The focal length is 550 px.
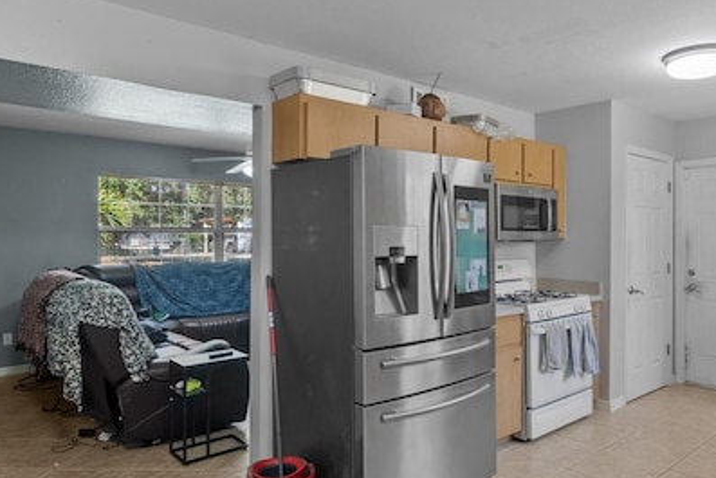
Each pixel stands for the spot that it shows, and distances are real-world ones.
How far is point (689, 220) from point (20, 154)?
21.7 ft

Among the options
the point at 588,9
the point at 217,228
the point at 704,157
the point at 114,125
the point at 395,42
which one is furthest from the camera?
the point at 217,228

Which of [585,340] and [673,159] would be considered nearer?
[585,340]

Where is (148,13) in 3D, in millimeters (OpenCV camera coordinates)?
(-987, -1090, 2861)

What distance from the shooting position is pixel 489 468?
297 centimetres

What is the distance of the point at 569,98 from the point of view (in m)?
4.14

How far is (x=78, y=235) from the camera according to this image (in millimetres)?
6440

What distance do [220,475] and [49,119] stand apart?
406cm

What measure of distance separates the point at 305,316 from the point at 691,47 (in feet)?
8.58

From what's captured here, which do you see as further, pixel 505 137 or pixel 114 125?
pixel 114 125

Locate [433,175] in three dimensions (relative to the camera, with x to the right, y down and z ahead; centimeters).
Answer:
(39, -32, 275)

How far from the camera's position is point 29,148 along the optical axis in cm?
622

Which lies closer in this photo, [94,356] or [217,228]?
[94,356]

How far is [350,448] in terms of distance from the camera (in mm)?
2559

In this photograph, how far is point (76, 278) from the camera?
15.4 feet

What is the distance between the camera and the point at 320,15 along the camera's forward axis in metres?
2.77

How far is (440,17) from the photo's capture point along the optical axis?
8.90 feet

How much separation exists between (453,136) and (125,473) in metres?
2.86

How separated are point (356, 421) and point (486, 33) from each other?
2.09 m

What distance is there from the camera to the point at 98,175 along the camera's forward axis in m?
6.54

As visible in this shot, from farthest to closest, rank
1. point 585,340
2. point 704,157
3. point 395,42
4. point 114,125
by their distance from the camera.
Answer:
1. point 114,125
2. point 704,157
3. point 585,340
4. point 395,42

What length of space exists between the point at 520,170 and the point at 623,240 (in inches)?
42.1

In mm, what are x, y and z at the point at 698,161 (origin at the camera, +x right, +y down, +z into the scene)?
(3095, -707, 4597)
